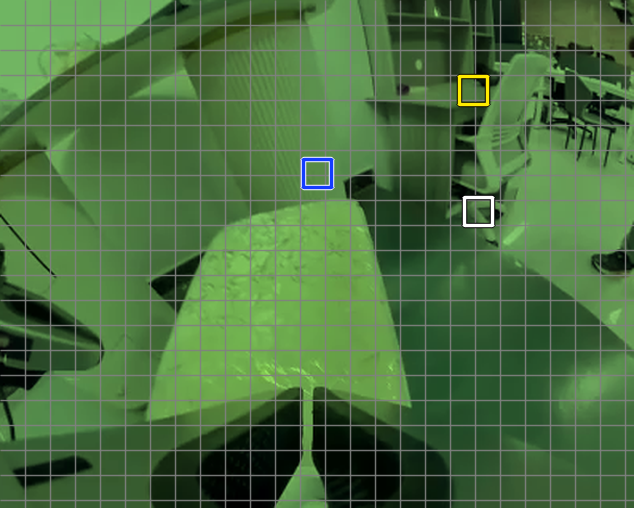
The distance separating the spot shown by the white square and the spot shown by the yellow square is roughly 610 millimetres.
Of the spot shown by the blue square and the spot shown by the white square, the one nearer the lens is the spot shown by the blue square.
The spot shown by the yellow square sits 863 millimetres from the camera.
